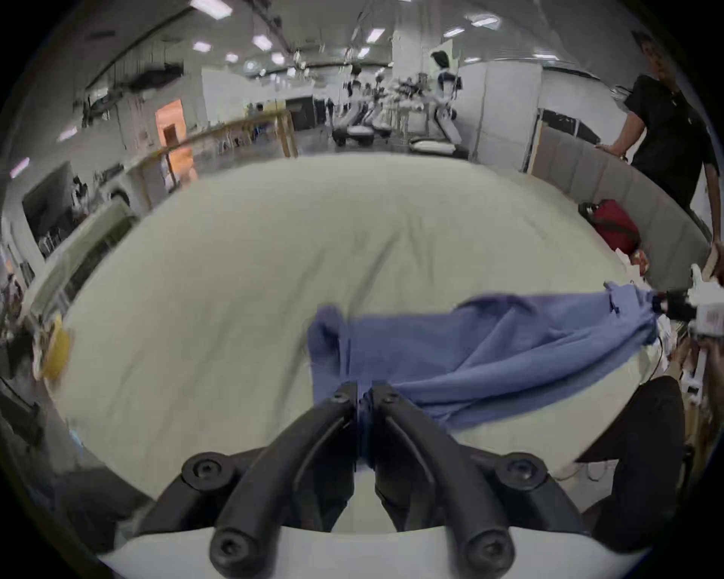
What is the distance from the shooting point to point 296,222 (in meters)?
0.38

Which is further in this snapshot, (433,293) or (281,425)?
(433,293)

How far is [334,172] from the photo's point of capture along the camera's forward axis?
2.058 feet

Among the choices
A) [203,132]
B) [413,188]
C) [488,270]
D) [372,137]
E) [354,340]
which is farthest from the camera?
[372,137]

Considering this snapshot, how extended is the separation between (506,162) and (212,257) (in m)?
3.32

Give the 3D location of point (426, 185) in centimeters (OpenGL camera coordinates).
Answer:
(18.0, 29.5, -53.8)

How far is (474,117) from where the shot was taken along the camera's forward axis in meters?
2.32

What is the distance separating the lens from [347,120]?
9.252 feet

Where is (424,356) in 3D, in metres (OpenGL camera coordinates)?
(0.059, -0.063, -0.194)

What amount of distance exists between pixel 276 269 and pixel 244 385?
0.543 ft

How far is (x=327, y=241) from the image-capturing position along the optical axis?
0.33 metres

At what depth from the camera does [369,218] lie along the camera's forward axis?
0.39 metres

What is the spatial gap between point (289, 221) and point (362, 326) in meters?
0.28

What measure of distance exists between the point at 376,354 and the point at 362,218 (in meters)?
0.27

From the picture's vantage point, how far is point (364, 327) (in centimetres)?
22.0

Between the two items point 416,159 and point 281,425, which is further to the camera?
point 416,159

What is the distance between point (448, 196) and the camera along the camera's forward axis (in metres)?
0.48
